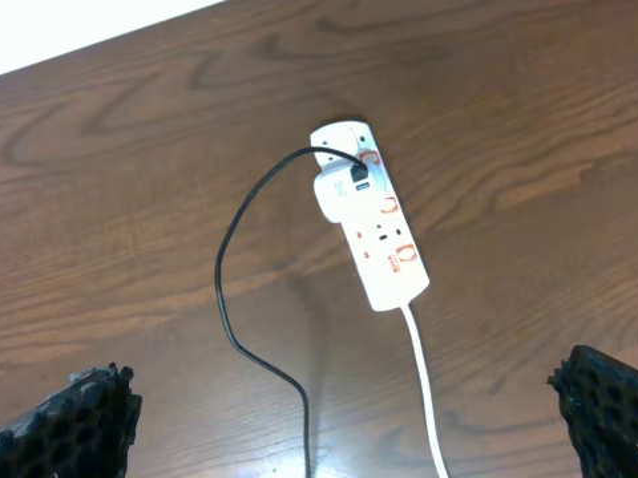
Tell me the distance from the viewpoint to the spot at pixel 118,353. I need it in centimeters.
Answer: 47.6 cm
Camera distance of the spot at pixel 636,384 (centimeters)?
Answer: 6.9 cm
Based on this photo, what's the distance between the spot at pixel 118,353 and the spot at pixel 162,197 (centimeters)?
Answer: 17.9 cm
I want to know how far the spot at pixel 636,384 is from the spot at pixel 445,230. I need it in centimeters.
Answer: 41.1 cm
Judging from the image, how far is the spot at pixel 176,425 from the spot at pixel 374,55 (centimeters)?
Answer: 47.1 cm
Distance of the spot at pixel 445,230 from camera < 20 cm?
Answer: No
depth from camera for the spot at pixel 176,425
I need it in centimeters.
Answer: 46.0 cm
